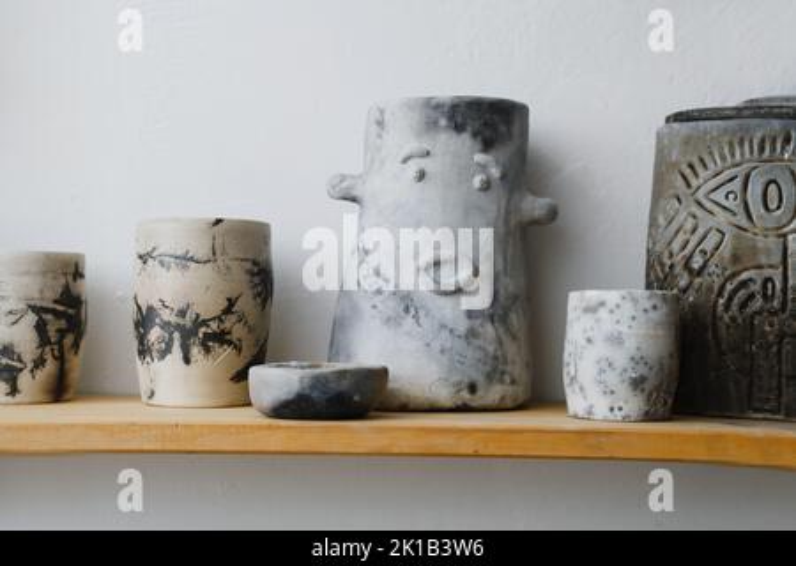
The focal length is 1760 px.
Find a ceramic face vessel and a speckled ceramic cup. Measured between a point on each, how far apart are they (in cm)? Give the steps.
Ceramic face vessel: pixel (464, 267), depth ≈ 134.2 cm
Speckled ceramic cup: pixel (621, 354), depth ≈ 127.6 cm
Offset in the image plane ≈ 12.8 cm
Depth offset = 134.2 - 127.6 = 6.6 cm
Total distance = √(offset in the image plane² + depth offset²) = √(12.8² + 6.6²) = 14.4 cm
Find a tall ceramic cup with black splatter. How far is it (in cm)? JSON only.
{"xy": [200, 308], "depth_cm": 133.9}
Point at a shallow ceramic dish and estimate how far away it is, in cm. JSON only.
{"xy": [317, 390], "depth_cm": 126.3}
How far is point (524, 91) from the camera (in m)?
1.447
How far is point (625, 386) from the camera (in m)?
1.276
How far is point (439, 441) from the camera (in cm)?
124.7
